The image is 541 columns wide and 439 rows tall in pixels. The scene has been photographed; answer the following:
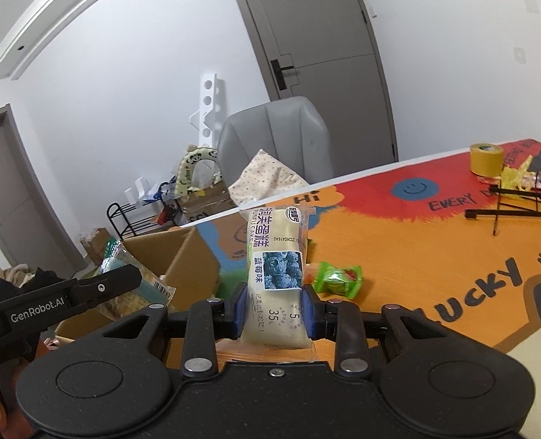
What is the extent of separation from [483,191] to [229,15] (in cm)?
186.6

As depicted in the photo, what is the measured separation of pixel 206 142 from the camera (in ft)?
5.837

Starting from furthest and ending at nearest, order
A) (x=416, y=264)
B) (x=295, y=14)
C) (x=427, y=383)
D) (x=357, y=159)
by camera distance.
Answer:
(x=357, y=159), (x=295, y=14), (x=416, y=264), (x=427, y=383)

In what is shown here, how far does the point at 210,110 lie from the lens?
1.666 metres

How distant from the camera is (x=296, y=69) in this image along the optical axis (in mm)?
1629

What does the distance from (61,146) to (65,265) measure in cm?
123.9

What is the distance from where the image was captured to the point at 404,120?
5.136ft

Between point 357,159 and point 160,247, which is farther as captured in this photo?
point 357,159

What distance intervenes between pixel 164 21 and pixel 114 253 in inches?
80.61

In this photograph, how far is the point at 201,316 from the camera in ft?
0.276

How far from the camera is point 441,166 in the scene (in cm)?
47.8

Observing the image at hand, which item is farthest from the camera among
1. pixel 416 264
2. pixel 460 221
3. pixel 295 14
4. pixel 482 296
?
pixel 295 14

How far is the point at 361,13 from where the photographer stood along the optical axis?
137.4 cm

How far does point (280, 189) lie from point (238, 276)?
0.678 metres

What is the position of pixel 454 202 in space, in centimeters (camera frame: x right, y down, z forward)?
(30.3, -3.0, 36.3)

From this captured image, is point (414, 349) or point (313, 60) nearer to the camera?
point (414, 349)

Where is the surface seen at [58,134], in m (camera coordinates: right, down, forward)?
(-1.997, -0.810, 1.809)

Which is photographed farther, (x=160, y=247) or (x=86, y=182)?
(x=86, y=182)

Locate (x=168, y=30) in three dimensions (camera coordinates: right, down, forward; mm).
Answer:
(-749, -1381, 1464)

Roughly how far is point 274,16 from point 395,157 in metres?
1.409

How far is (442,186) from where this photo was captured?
411mm

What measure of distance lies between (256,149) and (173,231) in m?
0.788

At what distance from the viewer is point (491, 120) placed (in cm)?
68.7
